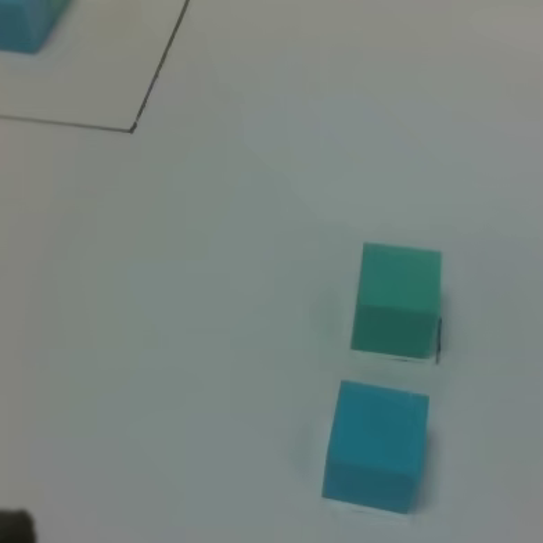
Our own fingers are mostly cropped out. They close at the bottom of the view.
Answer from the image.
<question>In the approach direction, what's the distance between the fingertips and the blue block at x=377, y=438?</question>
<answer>approximately 214 mm</answer>
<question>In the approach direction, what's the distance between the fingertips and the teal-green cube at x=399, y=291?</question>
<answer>approximately 286 mm</answer>
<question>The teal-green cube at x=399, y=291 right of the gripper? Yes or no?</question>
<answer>yes</answer>
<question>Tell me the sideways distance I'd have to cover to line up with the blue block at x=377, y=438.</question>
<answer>right by 47 mm</answer>
